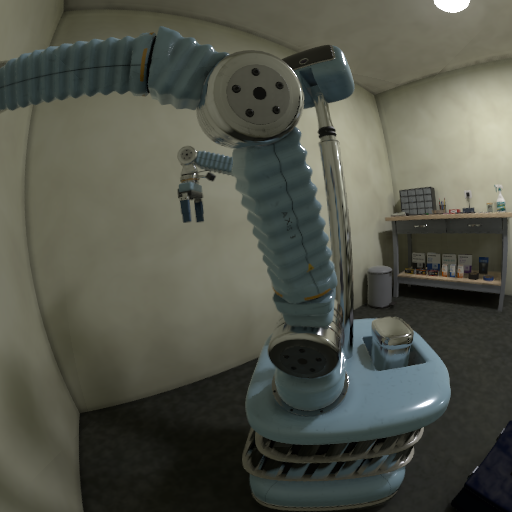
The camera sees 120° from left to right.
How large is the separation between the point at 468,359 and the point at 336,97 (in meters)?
1.553

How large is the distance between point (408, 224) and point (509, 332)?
4.588 feet

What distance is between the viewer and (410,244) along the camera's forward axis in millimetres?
2462

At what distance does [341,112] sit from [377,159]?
730 millimetres

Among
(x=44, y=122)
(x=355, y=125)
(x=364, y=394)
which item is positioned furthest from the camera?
(x=355, y=125)

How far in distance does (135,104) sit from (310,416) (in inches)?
59.72

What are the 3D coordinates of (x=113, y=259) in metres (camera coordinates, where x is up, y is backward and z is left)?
(-0.017, -1.057, 0.699)

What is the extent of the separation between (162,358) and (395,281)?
2.273 metres

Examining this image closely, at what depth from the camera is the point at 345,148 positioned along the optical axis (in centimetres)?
203.9

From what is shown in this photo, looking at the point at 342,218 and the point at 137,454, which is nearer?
the point at 342,218

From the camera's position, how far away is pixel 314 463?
474 millimetres

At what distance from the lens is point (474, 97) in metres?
1.431

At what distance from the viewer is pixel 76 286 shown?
951 mm

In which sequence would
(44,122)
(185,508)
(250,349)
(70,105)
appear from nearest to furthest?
(185,508), (44,122), (70,105), (250,349)

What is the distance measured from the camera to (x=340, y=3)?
3.317 feet

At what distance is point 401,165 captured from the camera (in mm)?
2444

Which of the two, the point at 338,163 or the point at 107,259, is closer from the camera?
the point at 338,163

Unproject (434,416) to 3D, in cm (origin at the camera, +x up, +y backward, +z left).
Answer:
(-30.9, -30.8, -34.4)

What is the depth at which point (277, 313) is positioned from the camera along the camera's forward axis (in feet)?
5.372

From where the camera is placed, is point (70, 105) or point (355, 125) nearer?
point (70, 105)

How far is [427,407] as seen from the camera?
320mm

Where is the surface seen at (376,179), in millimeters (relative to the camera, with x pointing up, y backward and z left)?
(841, -2367, -1324)

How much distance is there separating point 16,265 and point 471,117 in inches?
145.15
